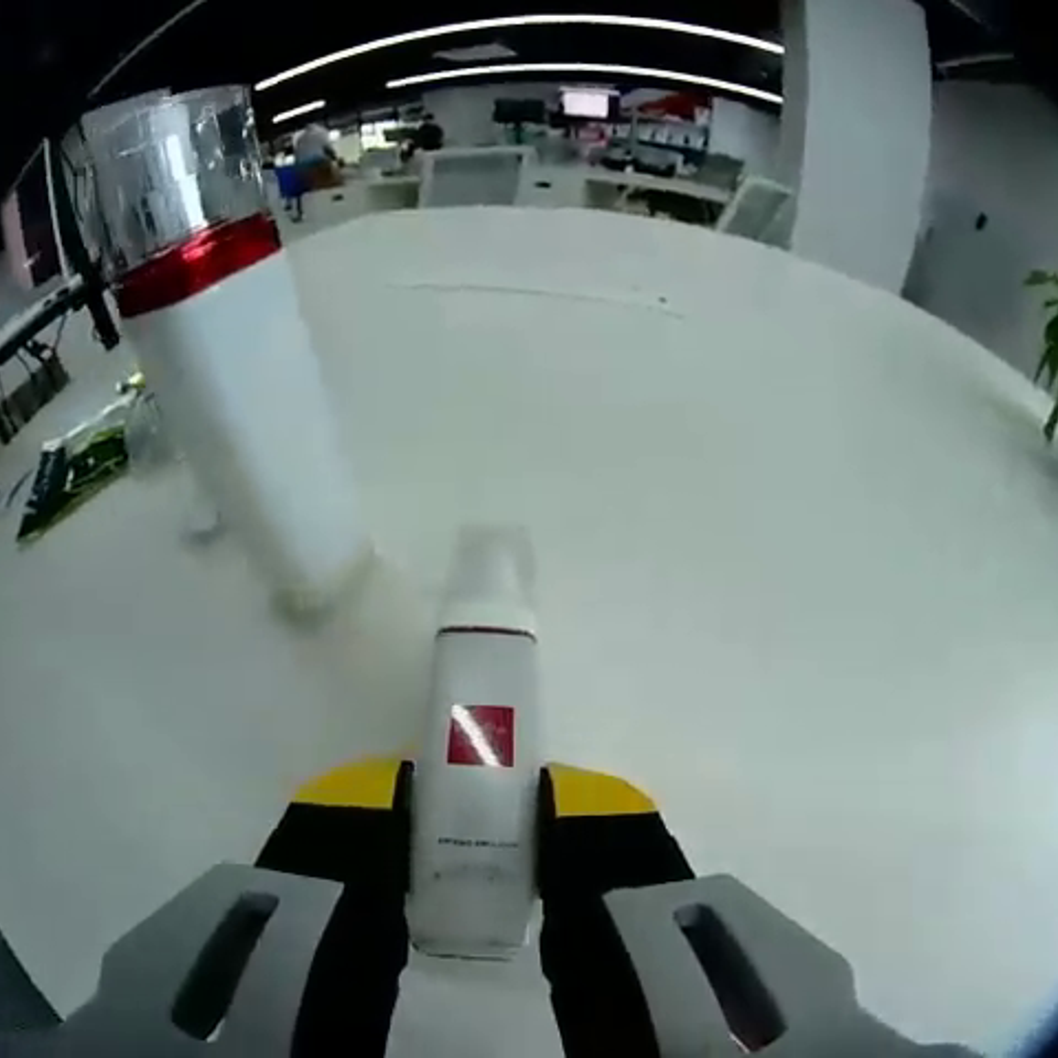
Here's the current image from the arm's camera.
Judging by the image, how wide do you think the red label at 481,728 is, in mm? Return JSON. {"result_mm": 15}
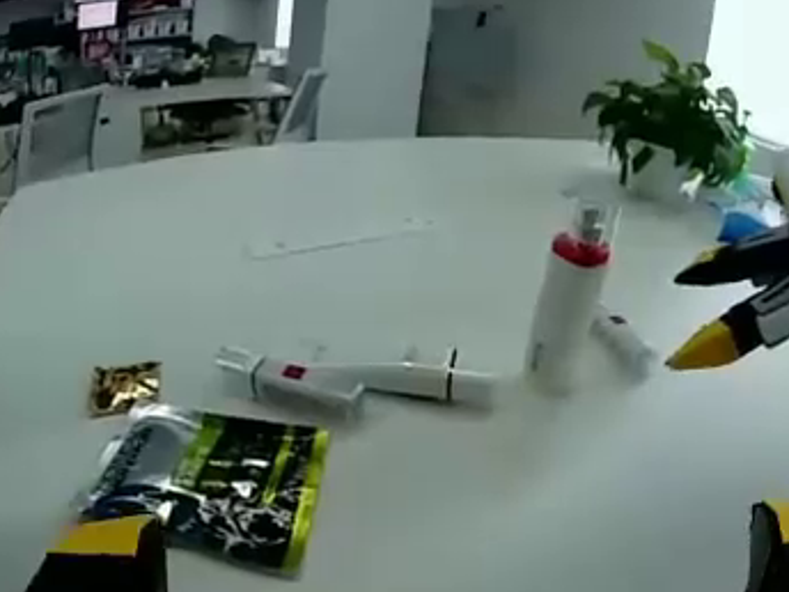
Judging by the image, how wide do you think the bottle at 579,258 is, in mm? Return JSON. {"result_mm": 45}
